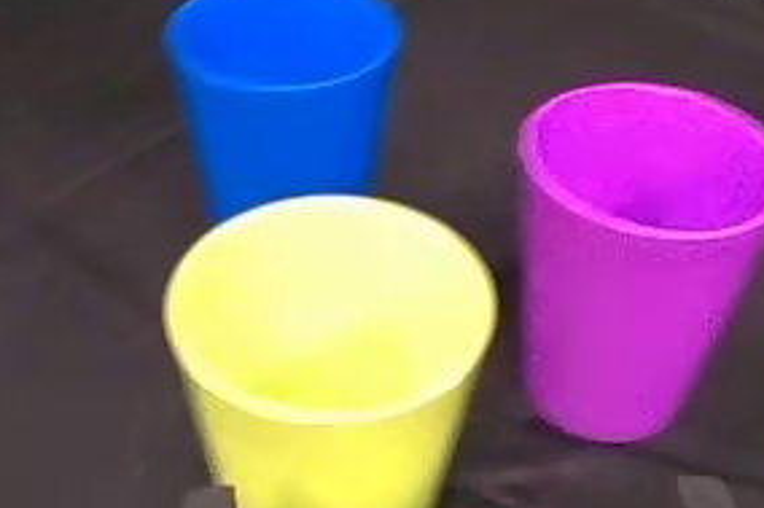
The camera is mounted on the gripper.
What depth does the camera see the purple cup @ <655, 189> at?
Along the camera's viewing axis, the purple cup @ <655, 189> is 29.5 cm out.
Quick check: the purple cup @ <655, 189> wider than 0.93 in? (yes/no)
Yes
